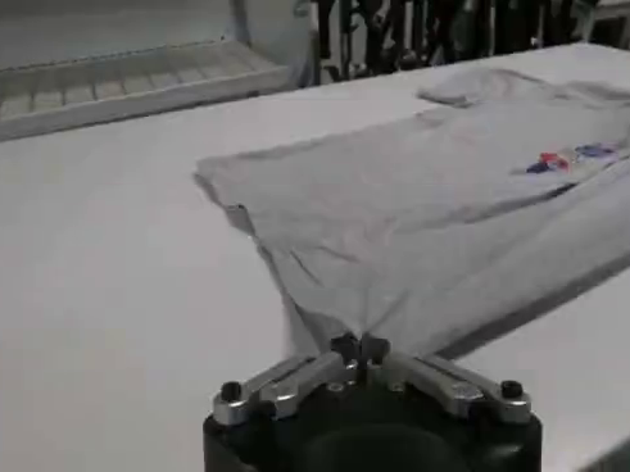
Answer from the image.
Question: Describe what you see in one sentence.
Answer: My gripper is at the edge of a grey T-shirt with a small colourful print, which is spread out on a white table, with a pale slatted object and dark equipment in the background.

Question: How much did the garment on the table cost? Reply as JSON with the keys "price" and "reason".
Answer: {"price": null, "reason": "I can't tell the price from a photo."}

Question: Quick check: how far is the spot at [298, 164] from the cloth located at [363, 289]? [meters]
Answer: My estimate is 0.206 m.

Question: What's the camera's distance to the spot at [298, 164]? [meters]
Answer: Somewhere near 0.447 m.

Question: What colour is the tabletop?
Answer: White.

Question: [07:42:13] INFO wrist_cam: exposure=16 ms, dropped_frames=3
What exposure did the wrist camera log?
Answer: 16 ms

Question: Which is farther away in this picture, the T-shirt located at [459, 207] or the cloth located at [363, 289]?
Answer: The T-shirt, it's more distant.

